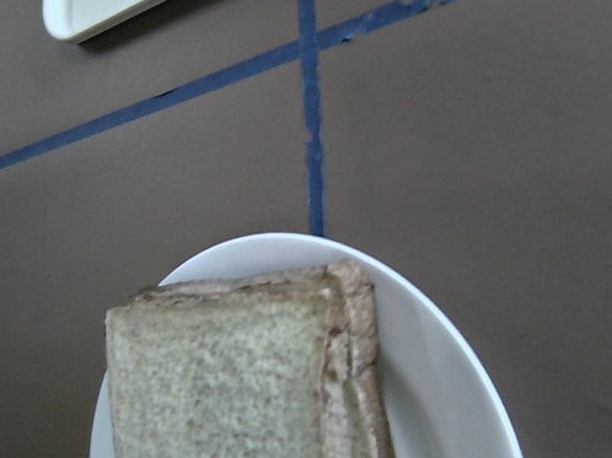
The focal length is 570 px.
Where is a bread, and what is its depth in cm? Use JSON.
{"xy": [251, 427], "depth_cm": 20.3}
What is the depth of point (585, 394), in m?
0.195
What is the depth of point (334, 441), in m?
0.196
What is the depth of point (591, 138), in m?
0.202
